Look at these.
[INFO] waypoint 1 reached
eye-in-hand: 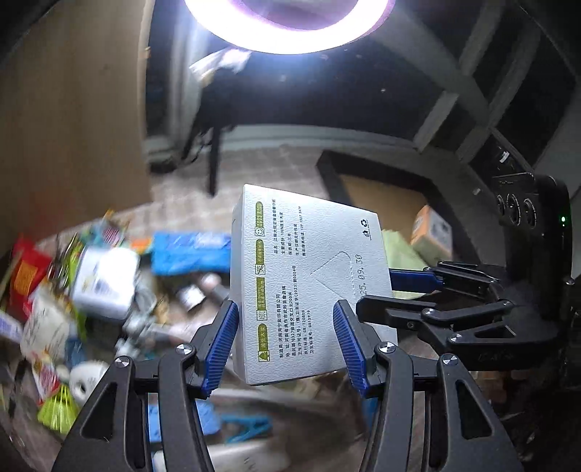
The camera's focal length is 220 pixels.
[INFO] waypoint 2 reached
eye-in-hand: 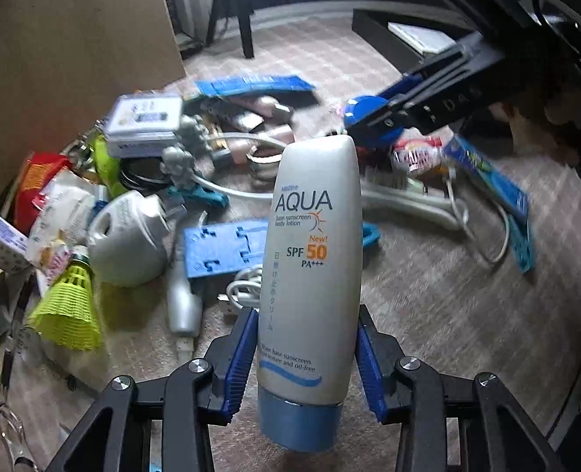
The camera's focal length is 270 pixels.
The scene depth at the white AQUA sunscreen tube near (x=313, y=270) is 0.096 metres.
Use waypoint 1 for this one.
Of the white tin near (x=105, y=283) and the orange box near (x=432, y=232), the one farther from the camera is the orange box.
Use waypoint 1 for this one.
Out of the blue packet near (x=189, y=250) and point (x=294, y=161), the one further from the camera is point (x=294, y=161).
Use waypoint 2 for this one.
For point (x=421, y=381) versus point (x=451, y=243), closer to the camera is point (x=421, y=381).
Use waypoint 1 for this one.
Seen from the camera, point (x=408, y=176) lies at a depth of 0.481 metres.
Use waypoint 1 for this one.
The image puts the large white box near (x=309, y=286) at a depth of 0.130 metres.
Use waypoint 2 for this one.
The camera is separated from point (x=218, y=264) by 0.165 metres.
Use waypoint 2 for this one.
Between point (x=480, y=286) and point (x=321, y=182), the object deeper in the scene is point (x=480, y=286).
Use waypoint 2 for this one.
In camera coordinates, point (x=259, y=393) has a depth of 0.101 metres.
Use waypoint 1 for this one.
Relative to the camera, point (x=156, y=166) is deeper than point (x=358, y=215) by 0.141 metres.
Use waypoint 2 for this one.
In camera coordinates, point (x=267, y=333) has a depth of 0.102 metres.
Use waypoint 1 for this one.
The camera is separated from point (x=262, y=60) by 0.318 metres.
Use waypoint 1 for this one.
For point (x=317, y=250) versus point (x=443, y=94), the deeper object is point (x=443, y=94).
